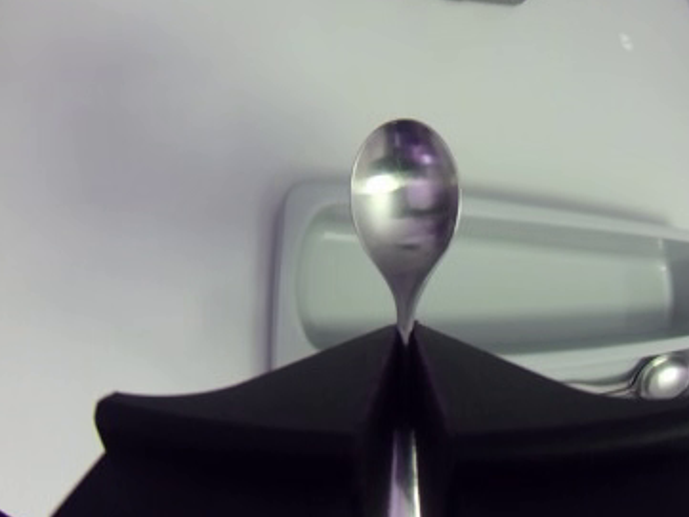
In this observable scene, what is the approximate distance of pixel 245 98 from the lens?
238mm

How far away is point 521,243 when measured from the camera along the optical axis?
263 mm

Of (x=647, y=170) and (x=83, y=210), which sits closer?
(x=83, y=210)

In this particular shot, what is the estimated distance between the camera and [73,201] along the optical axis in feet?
0.674

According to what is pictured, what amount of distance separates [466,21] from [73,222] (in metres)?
0.304

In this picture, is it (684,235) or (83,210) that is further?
(684,235)

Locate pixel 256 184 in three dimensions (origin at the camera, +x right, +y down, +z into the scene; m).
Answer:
(-0.049, -0.040, 0.235)

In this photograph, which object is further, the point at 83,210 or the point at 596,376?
the point at 596,376

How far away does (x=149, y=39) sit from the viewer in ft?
0.736

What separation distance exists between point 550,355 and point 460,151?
14.3 cm

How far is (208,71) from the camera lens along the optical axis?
0.765 feet

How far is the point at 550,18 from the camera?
32.0 cm

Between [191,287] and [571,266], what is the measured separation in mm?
255

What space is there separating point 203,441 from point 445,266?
0.229 metres

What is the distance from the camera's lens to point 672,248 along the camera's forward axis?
0.276 metres

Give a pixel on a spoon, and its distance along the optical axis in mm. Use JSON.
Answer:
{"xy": [403, 218], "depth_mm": 101}

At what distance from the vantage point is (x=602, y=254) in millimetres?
291

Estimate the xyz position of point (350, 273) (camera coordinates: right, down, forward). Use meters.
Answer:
(0.003, 0.008, 0.241)
